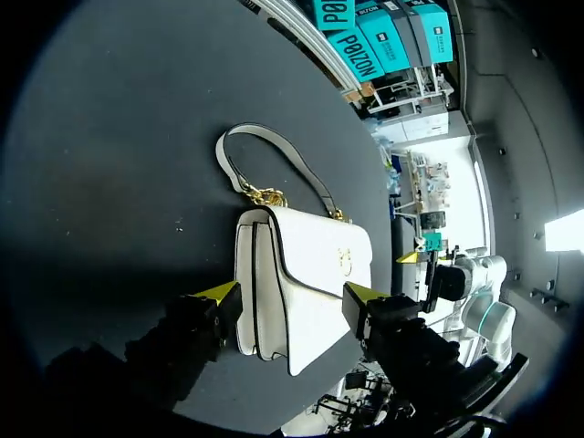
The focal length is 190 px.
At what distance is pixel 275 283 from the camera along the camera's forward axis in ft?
0.454

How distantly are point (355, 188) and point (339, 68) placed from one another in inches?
26.80

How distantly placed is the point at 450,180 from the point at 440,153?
2.412 feet

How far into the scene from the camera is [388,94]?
2.818 meters

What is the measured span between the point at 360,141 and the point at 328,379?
1.950 ft

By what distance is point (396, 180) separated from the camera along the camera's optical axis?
3.836 metres

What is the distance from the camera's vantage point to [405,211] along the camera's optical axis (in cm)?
419.9

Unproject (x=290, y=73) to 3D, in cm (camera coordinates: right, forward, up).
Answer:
(-0.2, 26.8, 25.0)

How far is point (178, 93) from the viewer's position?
0.408ft

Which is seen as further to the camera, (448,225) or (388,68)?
(448,225)

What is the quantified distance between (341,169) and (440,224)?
15.622 feet

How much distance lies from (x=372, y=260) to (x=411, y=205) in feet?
15.072

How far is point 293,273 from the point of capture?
0.446 feet

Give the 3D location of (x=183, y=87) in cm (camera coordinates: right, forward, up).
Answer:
(-10.0, 12.8, 12.1)

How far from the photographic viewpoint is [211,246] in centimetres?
14.7

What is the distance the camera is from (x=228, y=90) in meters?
0.168

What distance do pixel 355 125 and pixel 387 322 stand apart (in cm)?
55.2

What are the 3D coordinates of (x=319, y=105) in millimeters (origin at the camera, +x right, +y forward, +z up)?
(55, 332, 220)

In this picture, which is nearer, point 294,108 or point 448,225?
point 294,108

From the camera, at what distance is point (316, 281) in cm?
15.4

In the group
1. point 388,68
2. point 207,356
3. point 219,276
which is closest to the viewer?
point 207,356

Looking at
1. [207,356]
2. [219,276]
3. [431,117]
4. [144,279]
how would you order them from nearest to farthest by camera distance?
[207,356]
[144,279]
[219,276]
[431,117]

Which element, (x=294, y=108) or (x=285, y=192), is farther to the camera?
(x=294, y=108)
